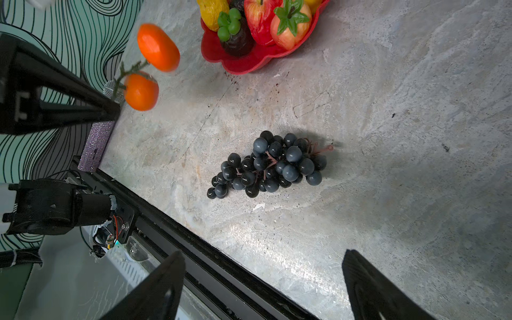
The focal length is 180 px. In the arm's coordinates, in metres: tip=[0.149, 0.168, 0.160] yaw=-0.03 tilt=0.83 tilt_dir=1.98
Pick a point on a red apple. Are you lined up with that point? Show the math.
Red apple: pixel (260, 15)
Spot straight below the gripper: (313, 230)
Gap right in the image ≈ -0.042 m
Gap up in the image ≈ 0.280 m
Image right, in the arm's axes = (cos(yaw), sin(yaw)) = (cos(-0.03), sin(-0.03)) = (1.000, -0.030)
Image up, in the arm's axes = (-sin(yaw), cos(yaw)) = (0.030, 1.000)
Move = gap right × image right + gap up × image up = -0.042 × (1.000, -0.030) + 0.280 × (0.030, 1.000) = (-0.034, 0.281) m
Target = tip + move = (0.149, 0.168) + (-0.034, 0.281) = (0.115, 0.449) m
Length of the move = √((-0.034)² + 0.281²) = 0.283 m
Lined up (within 0.02 m)? 0.283 ≥ 0.02, so no
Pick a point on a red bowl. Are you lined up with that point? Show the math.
Red bowl: pixel (237, 64)
Spot straight below the gripper: (313, 230)
Gap right in the image ≈ -0.100 m
Gap up in the image ≈ 0.246 m
Image right, in the arm's axes = (cos(yaw), sin(yaw)) = (cos(-0.03), sin(-0.03)) = (1.000, -0.030)
Image up, in the arm's axes = (-sin(yaw), cos(yaw)) = (0.030, 1.000)
Move = gap right × image right + gap up × image up = -0.100 × (1.000, -0.030) + 0.246 × (0.030, 1.000) = (-0.093, 0.249) m
Target = tip + move = (0.149, 0.168) + (-0.093, 0.249) = (0.056, 0.417) m
Length of the move = √((-0.093)² + 0.249²) = 0.266 m
Lined up (within 0.02 m)? 0.266 ≥ 0.02, so no
